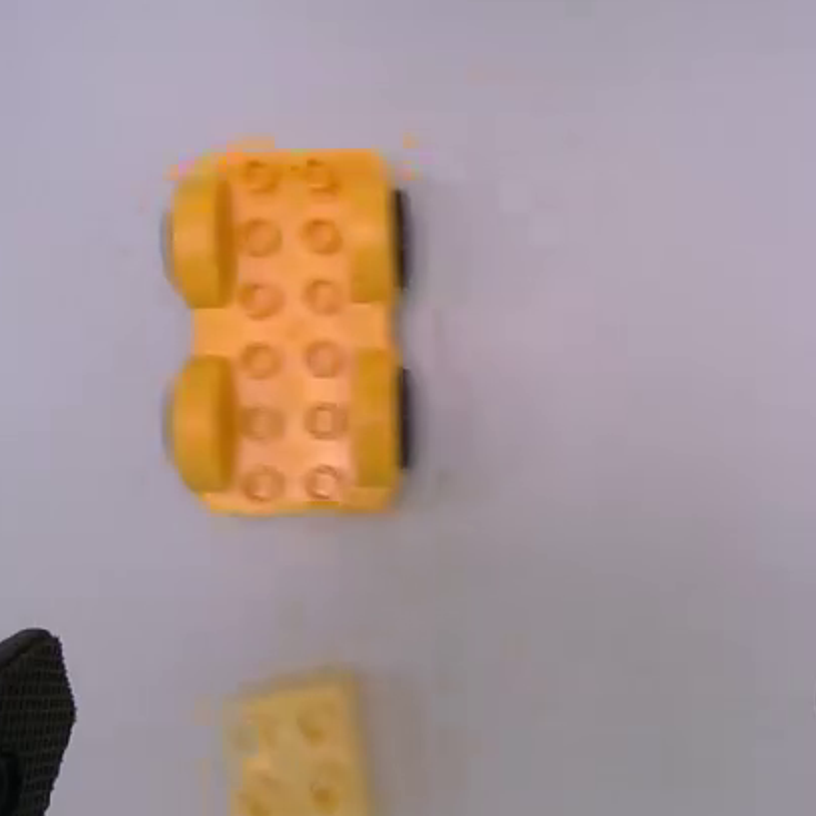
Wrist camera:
<question>Does the studded yellow block at [281, 241] fit in 1.5 in of space side to side? (yes/no)</question>
<answer>no</answer>
<question>Estimate depth: the studded yellow block at [281, 241]. In inches, please.</question>
<answer>7.8</answer>
<question>Before I go further, how long is the studded yellow block at [281, 241]? In inches, please.</question>
<answer>3.6</answer>
